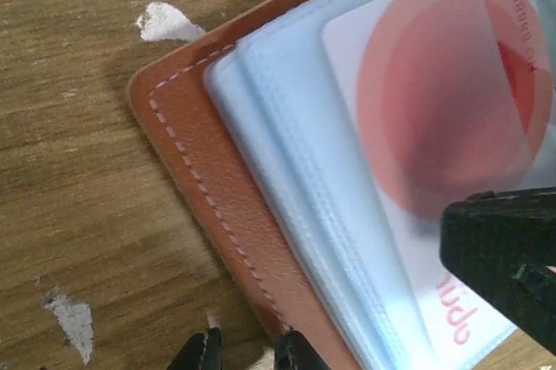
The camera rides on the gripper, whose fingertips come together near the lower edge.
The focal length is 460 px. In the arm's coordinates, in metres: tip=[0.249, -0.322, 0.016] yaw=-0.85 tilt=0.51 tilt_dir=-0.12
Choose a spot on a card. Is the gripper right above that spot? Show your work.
Card: pixel (440, 67)
Where the gripper would land: (238, 351)
Offset right in the picture ≈ 0.041 m
Offset up in the picture ≈ 0.060 m
Picture right, in the arm's axes = (cos(yaw), sin(yaw)) = (cos(-0.85), sin(-0.85)) = (0.660, -0.751)
Picture up, in the arm's axes = (-sin(yaw), cos(yaw)) = (0.751, 0.660)
Move = offset right · picture right + offset up · picture up = 0.041 · (0.660, -0.751) + 0.060 · (0.751, 0.660) = (0.072, 0.009) m
Goal = tip + move = (0.249, -0.322) + (0.072, 0.009) = (0.321, -0.313) m
Length of the move = √(0.072² + 0.009²) = 0.073 m
Lined up (within 0.02 m)? 0.073 ≥ 0.02, so no
